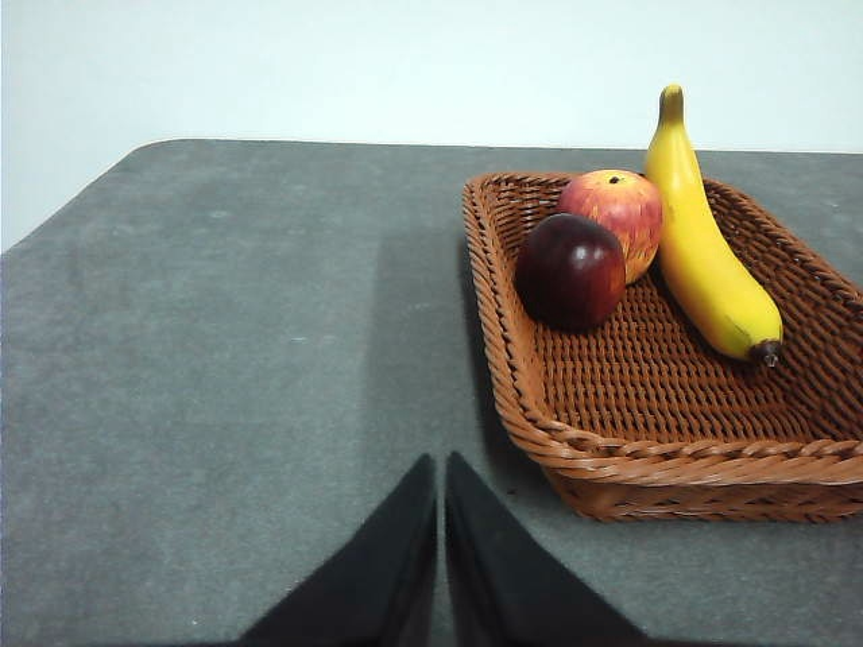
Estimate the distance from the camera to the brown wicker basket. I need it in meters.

Its depth is about 0.301 m.

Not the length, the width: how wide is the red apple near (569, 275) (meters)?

About 0.063 m across.

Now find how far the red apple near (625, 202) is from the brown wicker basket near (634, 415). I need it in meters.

That's roughly 0.139 m.

